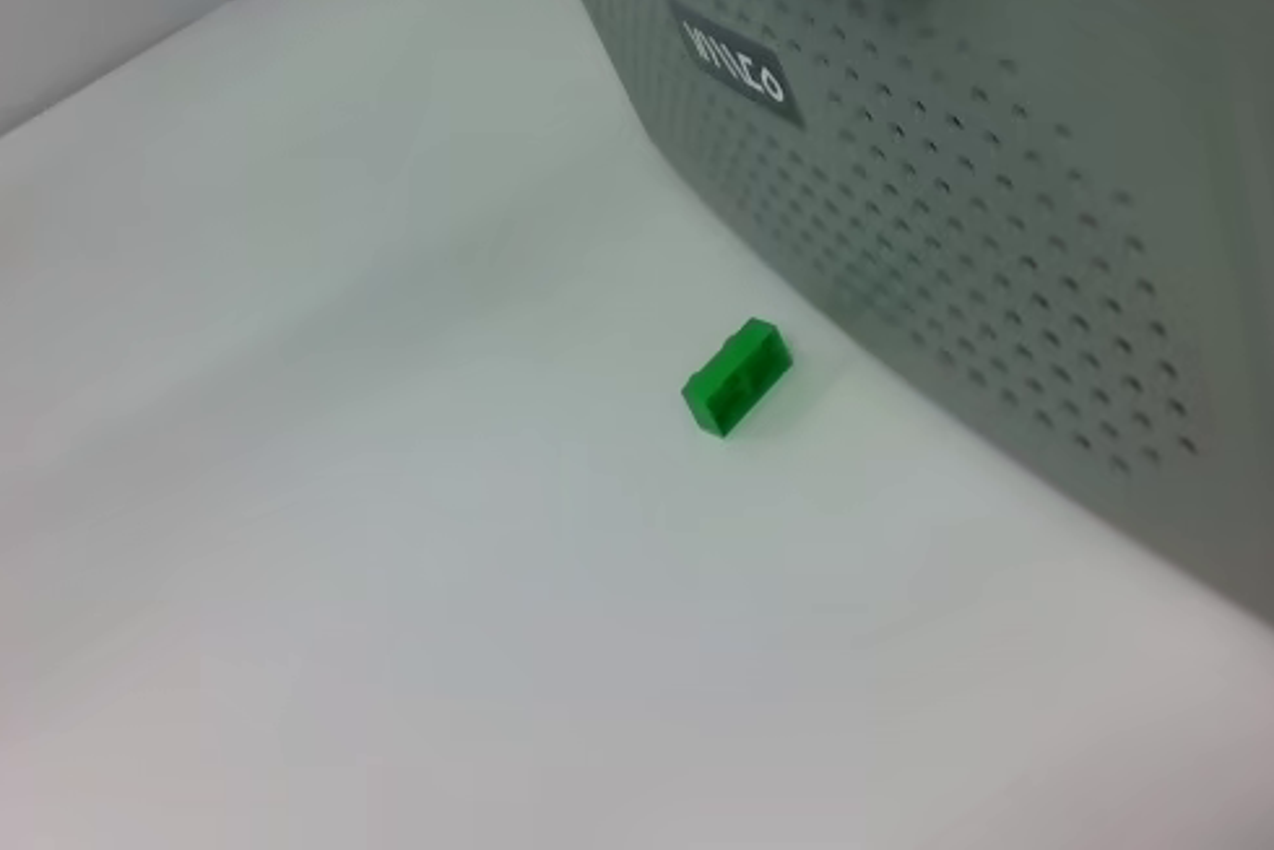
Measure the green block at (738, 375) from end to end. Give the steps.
Real span ≈ 3.2 cm
Endpoints: (695, 419), (778, 337)
Span in pixels = √((778 − 695)² + (419 − 337)²) = 117 px
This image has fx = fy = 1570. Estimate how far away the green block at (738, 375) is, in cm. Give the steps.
Distance = focal length × real span / span in pixels = 1570 × 3.2 / 117 = 42.9 cm
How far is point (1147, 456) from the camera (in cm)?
31.0
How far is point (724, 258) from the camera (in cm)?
48.5
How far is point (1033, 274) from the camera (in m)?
0.300
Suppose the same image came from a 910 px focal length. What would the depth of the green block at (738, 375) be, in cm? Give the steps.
Distance = focal length × real span / span in pixels = 910 × 3.2 / 117 = 24.9 cm
